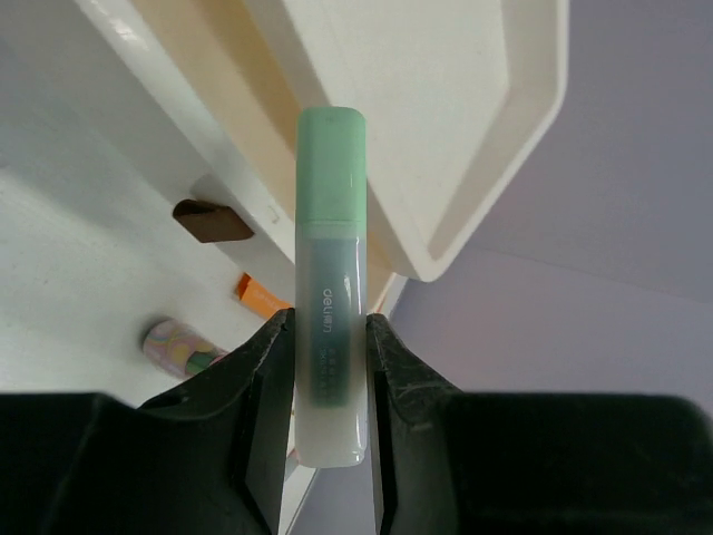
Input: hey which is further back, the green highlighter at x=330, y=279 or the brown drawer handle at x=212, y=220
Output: brown drawer handle
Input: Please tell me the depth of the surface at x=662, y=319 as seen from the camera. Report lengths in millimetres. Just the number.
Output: 685
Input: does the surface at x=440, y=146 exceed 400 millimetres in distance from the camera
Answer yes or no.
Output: no
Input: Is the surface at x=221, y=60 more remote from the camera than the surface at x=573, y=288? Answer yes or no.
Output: no
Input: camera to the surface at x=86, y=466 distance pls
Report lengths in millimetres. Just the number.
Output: 35
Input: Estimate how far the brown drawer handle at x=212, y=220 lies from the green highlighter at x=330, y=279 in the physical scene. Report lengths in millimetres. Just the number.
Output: 85
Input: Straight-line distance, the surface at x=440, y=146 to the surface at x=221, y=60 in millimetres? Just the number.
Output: 137
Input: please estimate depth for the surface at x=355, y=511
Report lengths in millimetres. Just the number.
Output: 742
